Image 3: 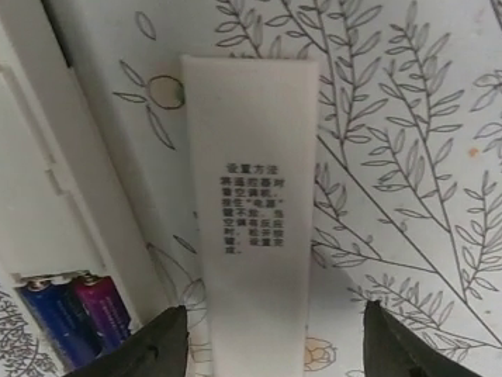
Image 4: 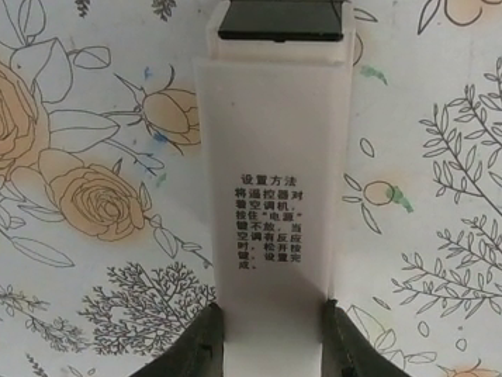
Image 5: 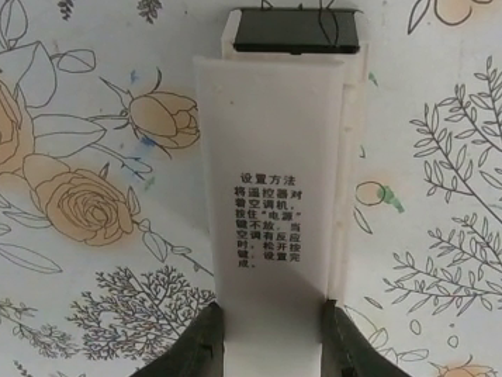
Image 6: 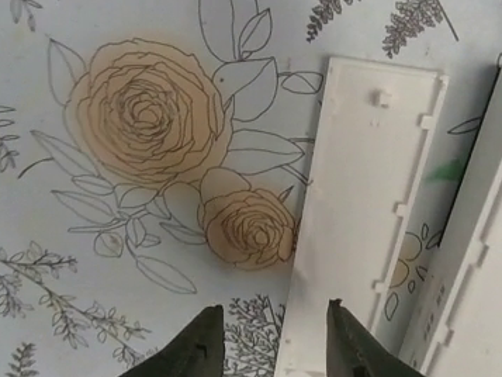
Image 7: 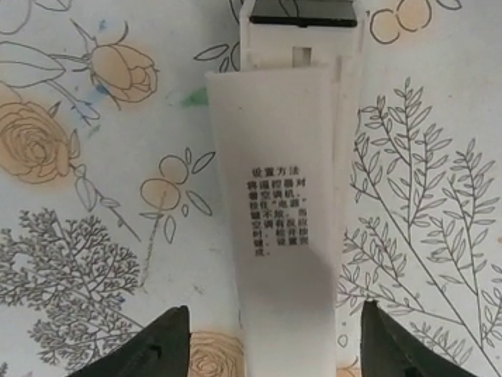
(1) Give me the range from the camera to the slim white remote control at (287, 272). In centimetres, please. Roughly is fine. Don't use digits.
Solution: Fifteen centimetres
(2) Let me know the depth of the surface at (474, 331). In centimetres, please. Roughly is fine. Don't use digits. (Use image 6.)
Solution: Fourteen centimetres
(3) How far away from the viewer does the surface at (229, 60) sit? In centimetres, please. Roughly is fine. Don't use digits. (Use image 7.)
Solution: Sixteen centimetres
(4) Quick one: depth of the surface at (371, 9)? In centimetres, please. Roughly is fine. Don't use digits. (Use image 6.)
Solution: Thirteen centimetres
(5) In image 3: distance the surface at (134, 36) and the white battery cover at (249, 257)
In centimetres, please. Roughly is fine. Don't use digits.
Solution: Six centimetres
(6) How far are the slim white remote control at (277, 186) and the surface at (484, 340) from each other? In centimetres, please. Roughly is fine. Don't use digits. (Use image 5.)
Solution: Eleven centimetres
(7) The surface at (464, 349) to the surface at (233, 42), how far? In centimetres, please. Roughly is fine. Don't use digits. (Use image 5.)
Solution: Fourteen centimetres
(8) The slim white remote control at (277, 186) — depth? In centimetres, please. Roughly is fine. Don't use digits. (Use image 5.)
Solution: Twelve centimetres
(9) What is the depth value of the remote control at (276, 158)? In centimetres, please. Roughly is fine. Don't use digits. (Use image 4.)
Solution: Twelve centimetres
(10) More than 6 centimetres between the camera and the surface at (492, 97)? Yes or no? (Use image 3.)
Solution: Yes
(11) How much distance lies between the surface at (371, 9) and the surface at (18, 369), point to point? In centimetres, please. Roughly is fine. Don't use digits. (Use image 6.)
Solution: Sixteen centimetres
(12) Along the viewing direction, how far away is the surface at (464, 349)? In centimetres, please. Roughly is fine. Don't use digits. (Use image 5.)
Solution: Eighteen centimetres
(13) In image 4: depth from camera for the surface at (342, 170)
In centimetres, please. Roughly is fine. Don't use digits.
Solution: Fifteen centimetres
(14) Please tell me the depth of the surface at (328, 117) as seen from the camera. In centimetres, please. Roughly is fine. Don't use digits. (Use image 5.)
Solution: Eleven centimetres
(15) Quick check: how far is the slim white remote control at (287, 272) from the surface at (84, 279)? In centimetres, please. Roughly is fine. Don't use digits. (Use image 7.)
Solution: Eight centimetres
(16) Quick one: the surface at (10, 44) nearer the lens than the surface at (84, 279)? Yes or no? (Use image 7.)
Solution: Yes
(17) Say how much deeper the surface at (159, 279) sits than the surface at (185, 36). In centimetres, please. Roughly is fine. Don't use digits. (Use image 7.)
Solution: Four centimetres
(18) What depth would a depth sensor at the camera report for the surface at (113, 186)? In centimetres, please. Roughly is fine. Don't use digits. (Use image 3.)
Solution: Thirteen centimetres
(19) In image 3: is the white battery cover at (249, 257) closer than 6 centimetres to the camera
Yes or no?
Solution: No
